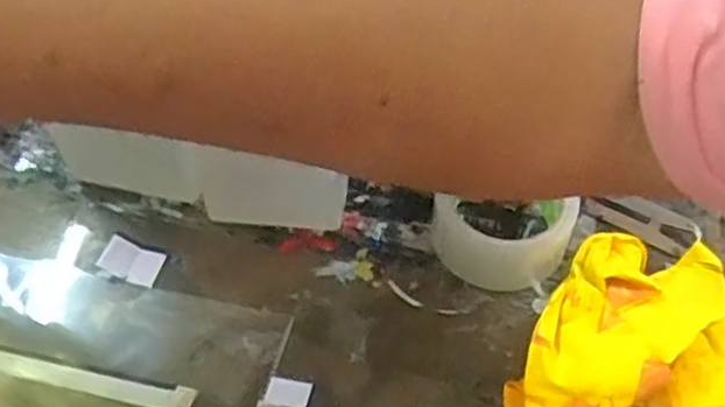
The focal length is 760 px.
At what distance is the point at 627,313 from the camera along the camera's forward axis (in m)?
0.462

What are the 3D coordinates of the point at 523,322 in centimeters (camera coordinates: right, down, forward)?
(11.0, 8.1, 50.4)

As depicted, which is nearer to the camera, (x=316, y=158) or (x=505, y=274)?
(x=316, y=158)

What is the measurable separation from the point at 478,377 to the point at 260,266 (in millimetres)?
167

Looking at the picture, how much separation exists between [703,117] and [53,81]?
0.188m

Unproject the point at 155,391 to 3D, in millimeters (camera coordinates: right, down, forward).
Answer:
(-125, 115, 480)

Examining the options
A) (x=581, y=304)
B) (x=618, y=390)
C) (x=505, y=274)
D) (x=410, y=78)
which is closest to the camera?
(x=410, y=78)

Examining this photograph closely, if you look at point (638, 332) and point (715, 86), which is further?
point (638, 332)

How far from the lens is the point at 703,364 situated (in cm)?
46.0

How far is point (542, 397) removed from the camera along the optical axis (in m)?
0.446

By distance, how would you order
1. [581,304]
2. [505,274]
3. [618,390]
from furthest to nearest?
[505,274]
[581,304]
[618,390]

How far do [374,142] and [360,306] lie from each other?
292mm

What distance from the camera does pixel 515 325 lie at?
50.4cm

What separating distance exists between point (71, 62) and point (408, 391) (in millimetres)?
342

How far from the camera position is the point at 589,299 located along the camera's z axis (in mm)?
475

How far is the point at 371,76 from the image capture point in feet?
0.726

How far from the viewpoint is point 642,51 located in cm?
23.9

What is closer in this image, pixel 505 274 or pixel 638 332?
pixel 638 332

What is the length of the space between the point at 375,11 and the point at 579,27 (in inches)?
2.65

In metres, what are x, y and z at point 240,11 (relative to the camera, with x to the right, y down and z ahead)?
(-0.031, -0.051, 0.205)

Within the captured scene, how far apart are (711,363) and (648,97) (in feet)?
0.947

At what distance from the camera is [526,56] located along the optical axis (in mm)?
232

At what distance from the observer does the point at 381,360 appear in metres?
0.495
